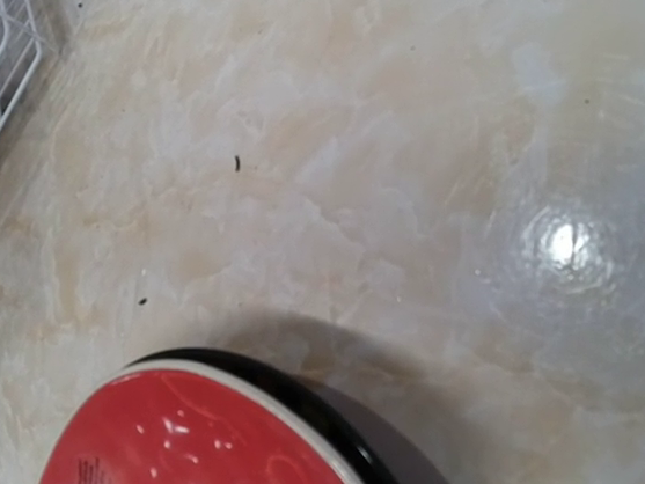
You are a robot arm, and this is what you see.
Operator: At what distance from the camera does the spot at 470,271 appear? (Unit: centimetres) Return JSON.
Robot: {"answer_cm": 18.3}
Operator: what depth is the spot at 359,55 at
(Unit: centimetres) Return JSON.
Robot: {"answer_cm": 22.8}
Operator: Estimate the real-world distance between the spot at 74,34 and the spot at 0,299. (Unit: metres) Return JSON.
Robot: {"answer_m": 0.197}
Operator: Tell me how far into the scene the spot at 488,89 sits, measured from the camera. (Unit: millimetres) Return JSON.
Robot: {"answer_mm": 191}
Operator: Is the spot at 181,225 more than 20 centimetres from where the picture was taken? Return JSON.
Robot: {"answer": true}
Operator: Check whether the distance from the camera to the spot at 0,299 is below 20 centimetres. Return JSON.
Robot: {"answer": false}
